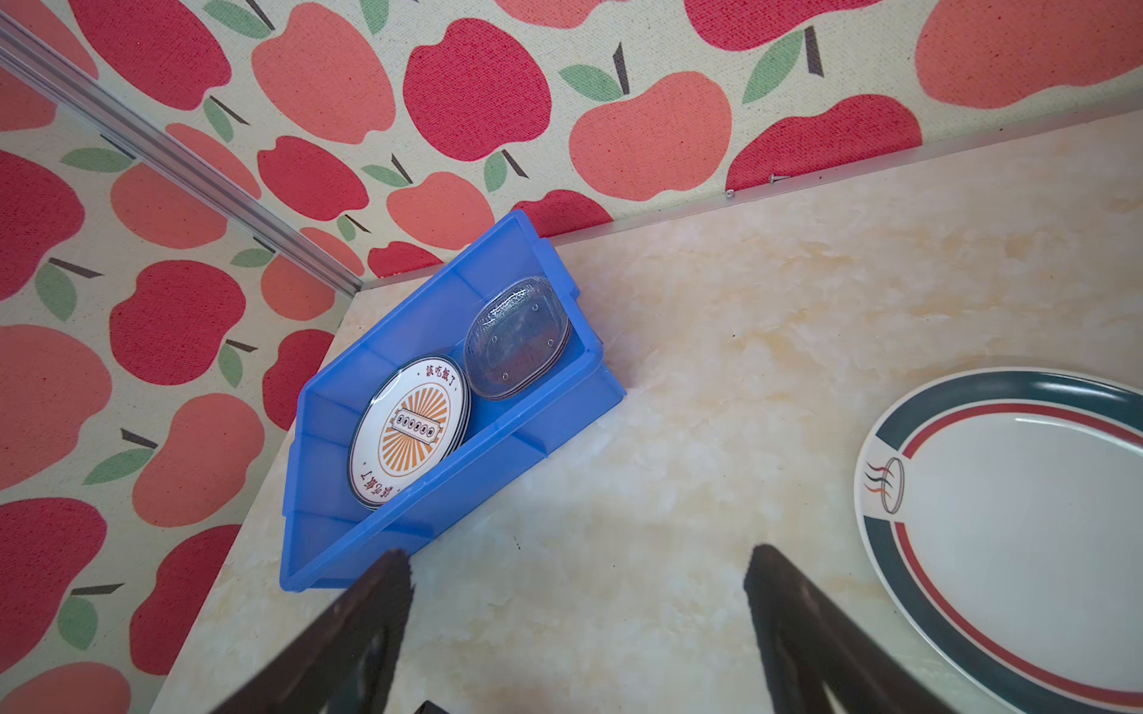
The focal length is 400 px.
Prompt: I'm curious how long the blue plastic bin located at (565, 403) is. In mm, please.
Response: 365

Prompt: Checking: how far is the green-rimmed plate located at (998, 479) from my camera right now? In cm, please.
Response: 24.6

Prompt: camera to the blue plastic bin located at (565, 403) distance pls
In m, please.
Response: 0.358

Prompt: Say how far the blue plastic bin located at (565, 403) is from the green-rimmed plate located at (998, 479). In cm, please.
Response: 29.4

